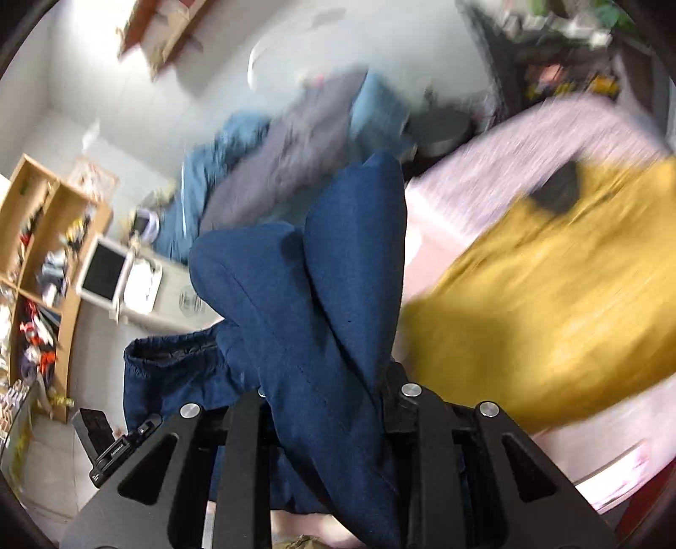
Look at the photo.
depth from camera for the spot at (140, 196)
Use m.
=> about 2.036 m
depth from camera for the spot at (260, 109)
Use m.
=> about 1.323 m
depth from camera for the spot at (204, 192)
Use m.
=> about 1.533 m
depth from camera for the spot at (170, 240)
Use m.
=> about 1.656 m
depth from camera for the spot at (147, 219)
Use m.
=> about 1.844 m
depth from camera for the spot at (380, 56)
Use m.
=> about 0.894 m
